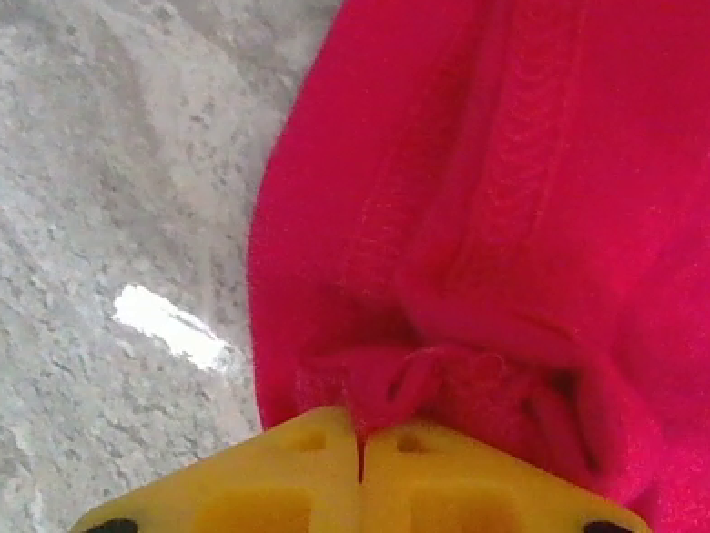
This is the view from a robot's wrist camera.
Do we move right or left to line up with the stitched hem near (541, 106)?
Pretty sure it's right.
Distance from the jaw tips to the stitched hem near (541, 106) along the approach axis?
1.2 cm ahead.
